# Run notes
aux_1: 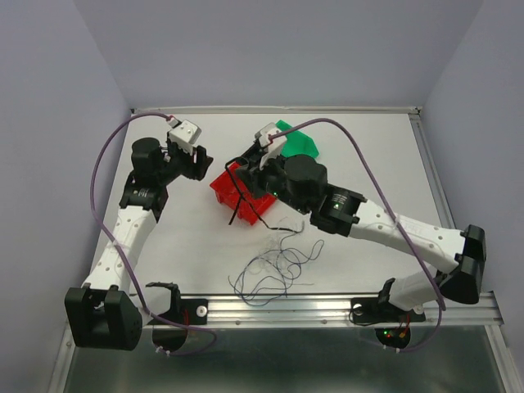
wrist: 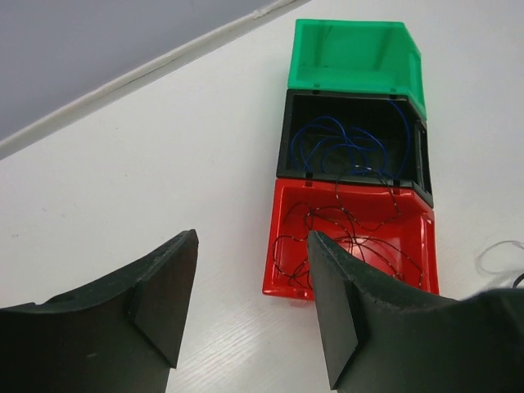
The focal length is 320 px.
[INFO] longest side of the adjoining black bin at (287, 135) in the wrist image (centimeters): 18.1
